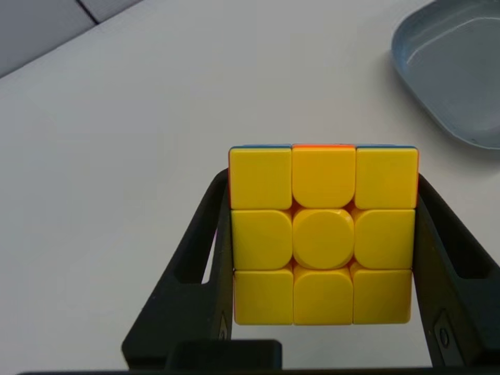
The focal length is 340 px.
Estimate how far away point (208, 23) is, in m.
0.317
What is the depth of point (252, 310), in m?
0.115
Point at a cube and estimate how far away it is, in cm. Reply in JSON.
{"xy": [381, 296], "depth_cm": 11.3}
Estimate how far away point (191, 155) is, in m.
0.274
